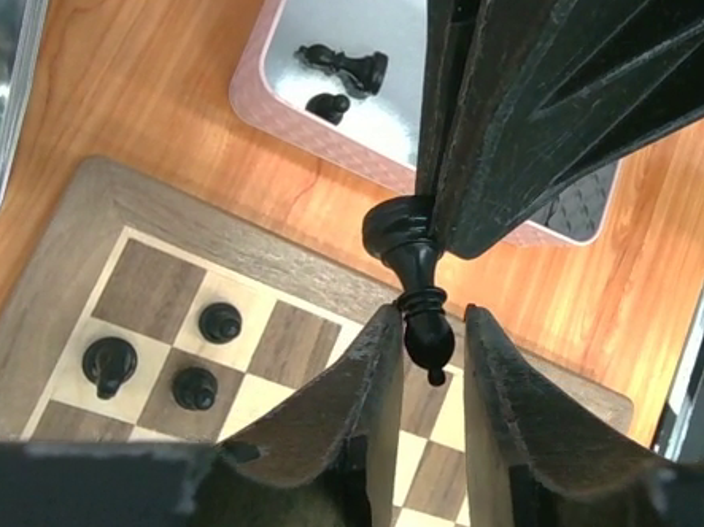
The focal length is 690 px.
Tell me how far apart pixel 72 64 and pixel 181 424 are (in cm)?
14.3

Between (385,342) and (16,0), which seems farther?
(16,0)

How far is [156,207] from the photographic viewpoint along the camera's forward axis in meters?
0.26

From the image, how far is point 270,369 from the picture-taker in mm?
278

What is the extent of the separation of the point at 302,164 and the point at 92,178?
0.09m

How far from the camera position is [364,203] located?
1.044ft

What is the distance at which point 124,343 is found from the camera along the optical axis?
0.839 feet

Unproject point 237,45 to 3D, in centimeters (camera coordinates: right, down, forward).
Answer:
(-4.7, -9.2, 29.5)

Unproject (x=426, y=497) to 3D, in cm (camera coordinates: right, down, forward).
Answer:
(3.4, 10.3, 30.5)

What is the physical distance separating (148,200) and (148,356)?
57 millimetres

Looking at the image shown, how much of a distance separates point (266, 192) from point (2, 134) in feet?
0.32

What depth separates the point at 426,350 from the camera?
12.9 cm

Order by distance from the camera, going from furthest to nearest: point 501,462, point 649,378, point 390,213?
point 649,378
point 390,213
point 501,462

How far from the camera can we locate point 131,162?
282mm

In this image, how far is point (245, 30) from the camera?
0.971 feet

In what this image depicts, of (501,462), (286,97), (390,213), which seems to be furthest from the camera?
(286,97)

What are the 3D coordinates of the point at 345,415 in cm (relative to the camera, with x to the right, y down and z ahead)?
(-0.1, 1.9, 8.8)

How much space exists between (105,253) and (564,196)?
8.51 inches

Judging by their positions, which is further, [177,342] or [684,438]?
[684,438]

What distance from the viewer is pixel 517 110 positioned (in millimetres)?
112

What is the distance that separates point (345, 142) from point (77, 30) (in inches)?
4.34

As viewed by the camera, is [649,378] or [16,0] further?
[649,378]

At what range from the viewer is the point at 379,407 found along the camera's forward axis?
0.09 metres
